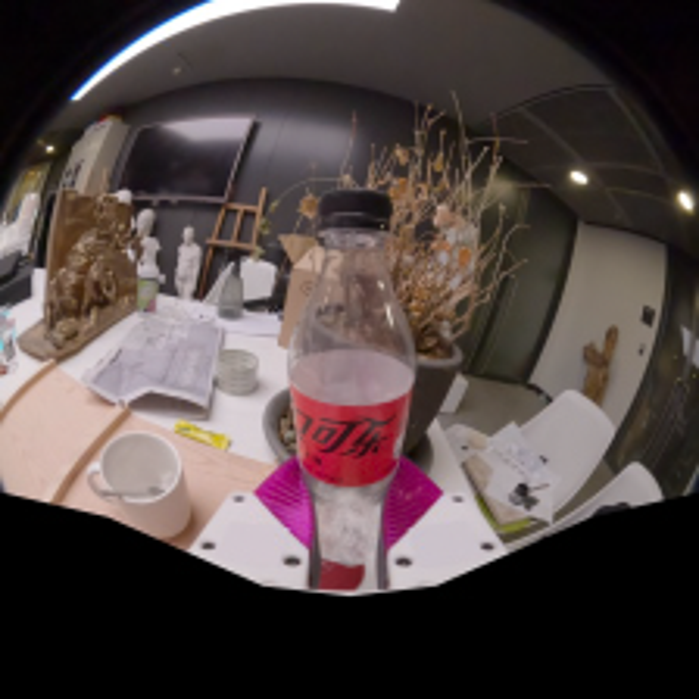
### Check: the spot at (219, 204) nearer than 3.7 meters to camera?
Yep.

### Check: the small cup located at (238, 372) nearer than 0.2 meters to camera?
Nope.

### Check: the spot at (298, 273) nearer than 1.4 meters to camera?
Yep.

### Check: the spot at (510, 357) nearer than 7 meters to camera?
Yep.

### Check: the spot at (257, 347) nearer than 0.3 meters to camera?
Nope.

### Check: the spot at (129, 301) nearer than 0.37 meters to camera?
Nope.

